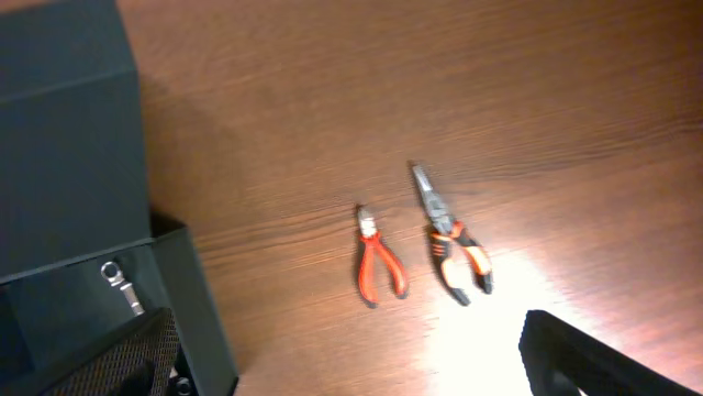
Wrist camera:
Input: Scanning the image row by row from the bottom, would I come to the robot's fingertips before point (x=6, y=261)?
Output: Yes
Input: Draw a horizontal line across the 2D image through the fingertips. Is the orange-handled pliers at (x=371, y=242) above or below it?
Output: Above
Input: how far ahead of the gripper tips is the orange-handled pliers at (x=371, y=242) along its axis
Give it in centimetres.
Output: 25.8 cm
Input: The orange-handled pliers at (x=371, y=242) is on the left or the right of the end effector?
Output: Right
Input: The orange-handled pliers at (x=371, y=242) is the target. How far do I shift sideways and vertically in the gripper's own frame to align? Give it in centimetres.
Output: 2.3 cm to the right, then 13.3 cm down
